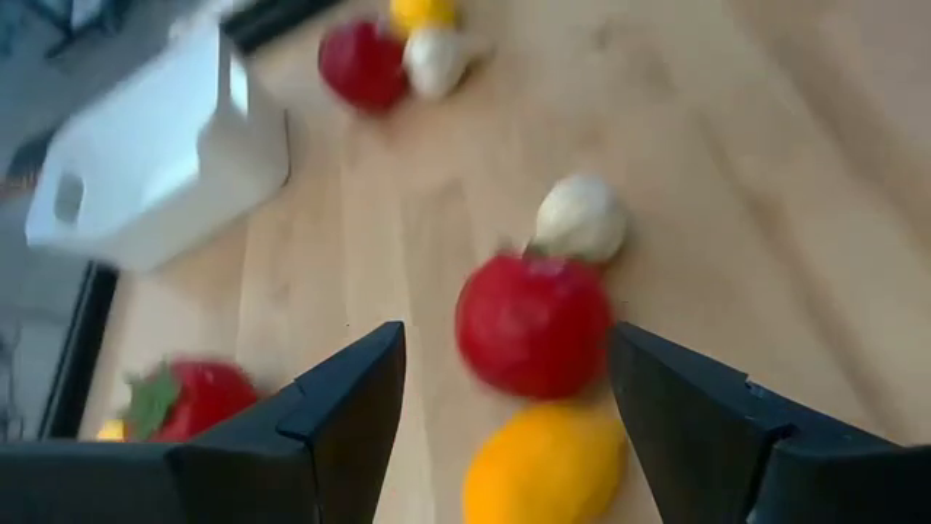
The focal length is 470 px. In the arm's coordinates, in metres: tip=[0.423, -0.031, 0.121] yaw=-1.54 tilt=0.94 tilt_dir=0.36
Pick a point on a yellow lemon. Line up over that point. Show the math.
Yellow lemon: at (547, 466)
Spot straight below the gripper: (590, 423)
Offset right in the picture ≈ -0.016 m
Offset up in the picture ≈ -0.017 m
Picture right, in the arm's axes = (cos(yaw), sin(yaw)) = (cos(-1.54), sin(-1.54)) = (0.031, -1.000)
Picture up, in the arm's axes = (-sin(yaw), cos(yaw)) = (1.000, 0.031)
Move = offset right * picture right + offset up * picture up = -0.016 * (0.031, -1.000) + (-0.017) * (1.000, 0.031) = (-0.017, 0.015) m
Target = tip + move = (0.423, -0.031) + (-0.017, 0.015) = (0.406, -0.016) m
Distance to move = sqrt((-0.017)^2 + 0.015^2) = 0.023 m
Lined up to begin with (within 0.02 m)? 0.023 >= 0.02, so no
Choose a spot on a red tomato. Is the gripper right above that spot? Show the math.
Red tomato: at (534, 306)
Spot straight below the gripper: (590, 423)
Offset right in the picture ≈ -0.011 m
Offset up in the picture ≈ 0.040 m
Picture right, in the arm's axes = (cos(yaw), sin(yaw)) = (cos(-1.54), sin(-1.54)) = (0.031, -1.000)
Picture up, in the arm's axes = (-sin(yaw), cos(yaw)) = (1.000, 0.031)
Move = offset right * picture right + offset up * picture up = -0.011 * (0.031, -1.000) + 0.040 * (1.000, 0.031) = (0.040, 0.012) m
Target = tip + move = (0.423, -0.031) + (0.040, 0.012) = (0.463, -0.019) m
Distance to move = sqrt(0.040^2 + 0.012^2) = 0.042 m
Lined up (within 0.02 m)? 0.042 >= 0.02, so no
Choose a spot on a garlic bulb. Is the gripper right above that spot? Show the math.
Garlic bulb: at (579, 216)
Spot straight below the gripper: (590, 423)
Offset right in the picture ≈ 0.008 m, after correcting for the viewing angle (in raw pixels, the point is left of the landing spot)
Offset up in the picture ≈ 0.090 m
Picture right, in the arm's axes = (cos(yaw), sin(yaw)) = (cos(-1.54), sin(-1.54)) = (0.031, -1.000)
Picture up, in the arm's axes = (-sin(yaw), cos(yaw)) = (1.000, 0.031)
Move = offset right * picture right + offset up * picture up = 0.008 * (0.031, -1.000) + 0.090 * (1.000, 0.031) = (0.090, -0.005) m
Target = tip + move = (0.423, -0.031) + (0.090, -0.005) = (0.513, -0.036) m
Distance to move = sqrt(0.090^2 + (-0.005)^2) = 0.090 m
Lined up (within 0.02 m)? 0.090 >= 0.02, so no
